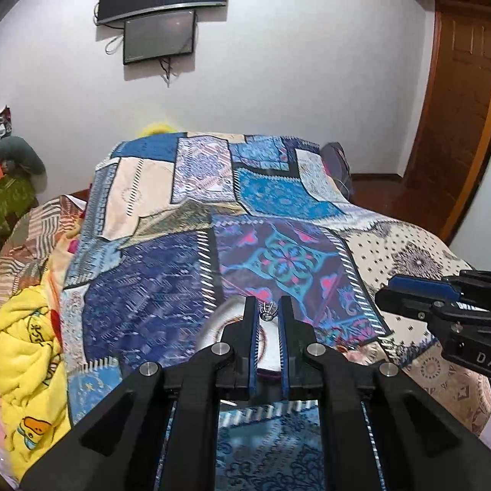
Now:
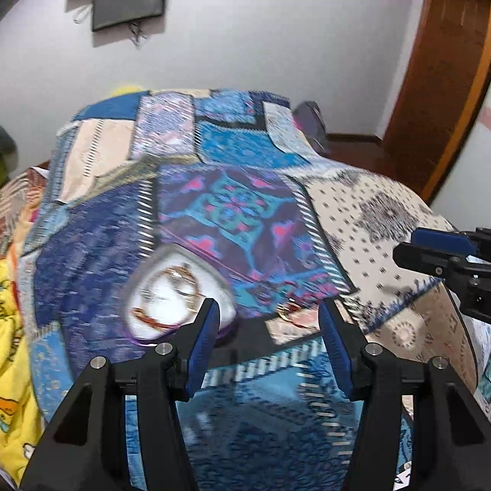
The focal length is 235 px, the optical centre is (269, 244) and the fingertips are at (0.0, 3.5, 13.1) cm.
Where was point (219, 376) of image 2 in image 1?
[283, 407]
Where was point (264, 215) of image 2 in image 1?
[313, 268]
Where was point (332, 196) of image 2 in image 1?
[369, 248]
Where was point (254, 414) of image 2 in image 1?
[312, 437]
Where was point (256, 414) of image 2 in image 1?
[314, 437]
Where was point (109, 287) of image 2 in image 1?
[175, 331]
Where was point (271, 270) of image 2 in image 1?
[321, 318]
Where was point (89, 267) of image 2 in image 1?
[151, 311]
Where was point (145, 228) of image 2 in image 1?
[206, 278]
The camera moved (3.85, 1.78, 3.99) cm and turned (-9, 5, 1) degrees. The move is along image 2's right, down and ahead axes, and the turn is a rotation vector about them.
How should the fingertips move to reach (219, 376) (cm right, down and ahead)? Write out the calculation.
Match in image 1: (283, 407)
Lens distortion: too large to triangulate
Depth by eye ~ 16.5 cm
Right of the camera ~ -4.1 cm
Down from the camera ~ 10.6 cm
Offset = (right, down, depth) - fingertips = (-4.1, 10.6, 16.5) - (0.0, 3.5, 13.1) = (-4.1, 7.1, 3.4) cm
Between the fingers? no
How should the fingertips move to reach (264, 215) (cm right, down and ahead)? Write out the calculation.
Match in image 1: (313, 268)
Lens distortion: small
Corrected for the turn = (313, 268) rotated by (9, -5, -1) degrees = (292, 230)
Parallax in x = 292 - 264 = 28 px
Pixels from centre = 292 - 269 = 23 px
Depth = (focal length * move right - pixels from centre * move ahead) / parallax = (235 * 3.85 - 23 * 3.99) / 28 = (904.75 - 91.77) / 28 = 812.98 / 28 = 29.0 cm
Right of the camera = (x - centre x) * depth / focal length = (264 - 269) * 29.0 / 235 = -0.6 cm
Down from the camera = (y - centre y) * depth / focal length = (215 - 244) * 29.0 / 235 = -3.6 cm
Offset = (right, down, depth) - fingertips = (-0.6, -3.6, 29.0) - (0.0, 3.5, 13.1) = (-0.6, -7.1, 15.9) cm
Between the fingers? no
